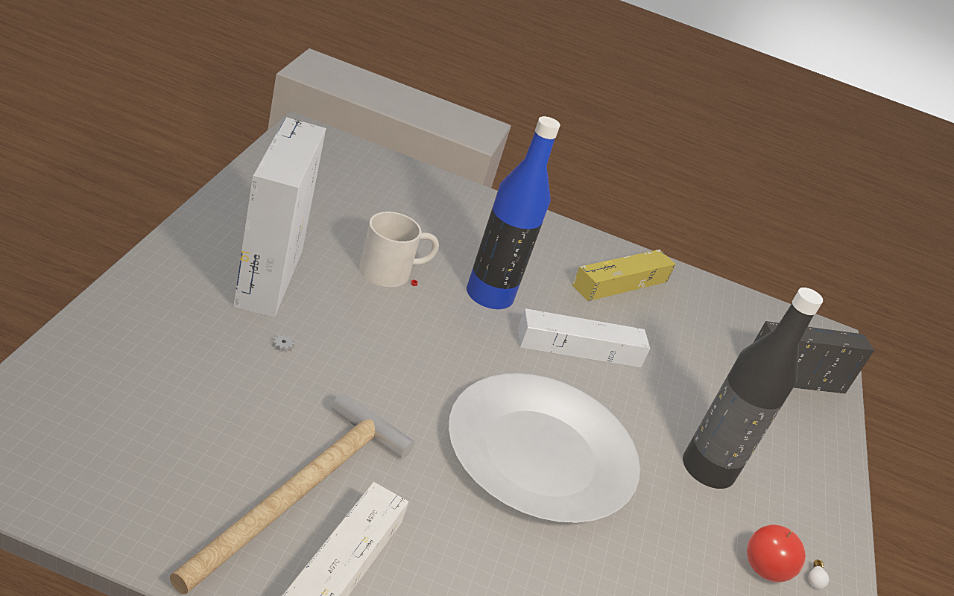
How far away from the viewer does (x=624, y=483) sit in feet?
4.07

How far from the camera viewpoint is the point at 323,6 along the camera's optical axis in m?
4.38

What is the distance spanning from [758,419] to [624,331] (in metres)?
0.28

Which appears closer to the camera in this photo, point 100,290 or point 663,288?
point 100,290

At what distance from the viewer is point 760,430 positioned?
124.2 centimetres

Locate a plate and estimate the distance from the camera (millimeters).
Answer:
(544, 448), 1273 millimeters

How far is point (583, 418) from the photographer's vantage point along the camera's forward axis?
132.8 cm

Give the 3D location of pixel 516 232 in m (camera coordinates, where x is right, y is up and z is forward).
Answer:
(0.057, 0.093, 1.400)

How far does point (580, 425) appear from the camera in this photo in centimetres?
132.0

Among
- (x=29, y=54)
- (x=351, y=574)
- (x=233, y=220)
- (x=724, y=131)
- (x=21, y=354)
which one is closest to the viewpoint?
(x=351, y=574)

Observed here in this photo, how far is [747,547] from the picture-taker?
1.21 metres

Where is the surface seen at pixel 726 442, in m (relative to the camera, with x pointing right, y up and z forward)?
(0.318, -0.185, 1.258)

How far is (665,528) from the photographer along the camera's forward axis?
1223mm

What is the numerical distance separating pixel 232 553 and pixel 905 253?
11.754 ft

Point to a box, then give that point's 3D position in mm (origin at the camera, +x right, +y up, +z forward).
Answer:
(623, 275), at (234, 36, 1578)

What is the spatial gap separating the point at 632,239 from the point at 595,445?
7.423 feet

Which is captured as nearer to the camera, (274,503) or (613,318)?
(274,503)

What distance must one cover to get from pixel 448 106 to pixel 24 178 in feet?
4.13

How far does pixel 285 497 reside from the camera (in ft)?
3.53
